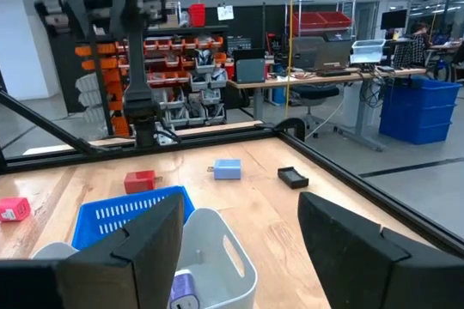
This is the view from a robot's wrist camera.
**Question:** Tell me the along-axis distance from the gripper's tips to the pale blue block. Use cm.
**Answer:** approx. 41.9 centimetres

